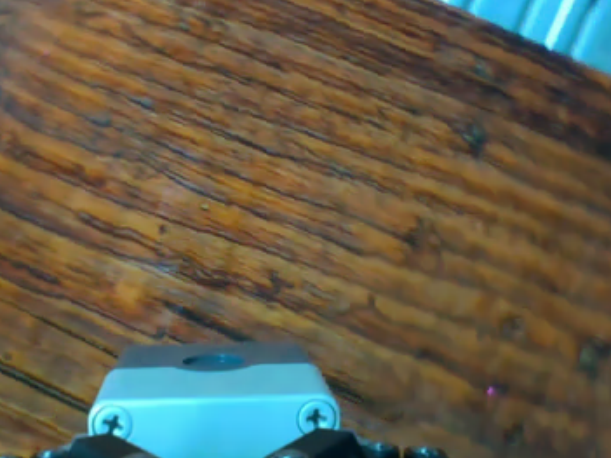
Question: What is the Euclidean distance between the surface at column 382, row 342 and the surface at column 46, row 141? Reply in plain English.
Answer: Looks like 11 inches.

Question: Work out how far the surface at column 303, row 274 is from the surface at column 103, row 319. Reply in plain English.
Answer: ~6 inches

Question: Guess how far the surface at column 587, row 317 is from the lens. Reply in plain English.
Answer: Approximately 23 inches.

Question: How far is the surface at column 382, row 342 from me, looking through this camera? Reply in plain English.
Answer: It's roughly 23 inches from the lens.

